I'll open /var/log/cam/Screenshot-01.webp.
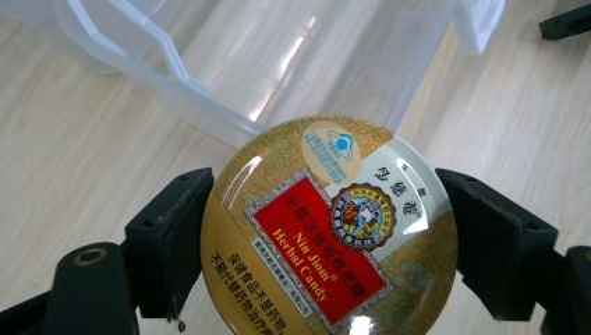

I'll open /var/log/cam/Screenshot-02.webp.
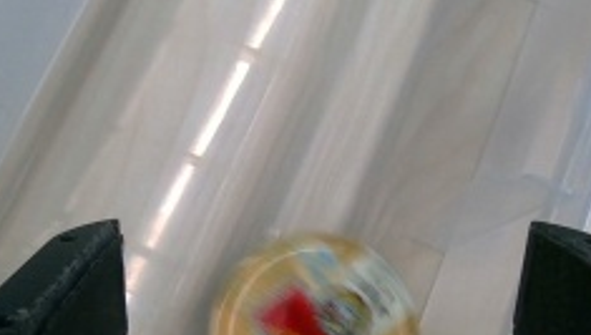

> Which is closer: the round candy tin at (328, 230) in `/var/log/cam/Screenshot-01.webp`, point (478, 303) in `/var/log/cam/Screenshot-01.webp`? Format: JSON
{"result": "round candy tin at (328, 230) in `/var/log/cam/Screenshot-01.webp`"}
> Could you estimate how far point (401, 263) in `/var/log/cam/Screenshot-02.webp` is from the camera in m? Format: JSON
{"result_m": 0.221}
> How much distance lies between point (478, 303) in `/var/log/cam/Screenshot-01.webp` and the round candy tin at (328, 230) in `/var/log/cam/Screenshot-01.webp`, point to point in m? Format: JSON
{"result_m": 0.199}
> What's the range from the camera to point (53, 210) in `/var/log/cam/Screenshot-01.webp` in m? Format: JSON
{"result_m": 0.232}
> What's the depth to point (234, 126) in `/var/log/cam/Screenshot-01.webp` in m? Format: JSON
{"result_m": 0.246}
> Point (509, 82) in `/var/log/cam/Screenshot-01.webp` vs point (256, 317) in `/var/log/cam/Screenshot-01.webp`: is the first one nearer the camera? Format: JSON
{"result": false}
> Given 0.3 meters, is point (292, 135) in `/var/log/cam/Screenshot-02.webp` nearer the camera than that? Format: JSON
{"result": true}
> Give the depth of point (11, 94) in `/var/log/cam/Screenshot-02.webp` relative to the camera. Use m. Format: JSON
{"result_m": 0.243}
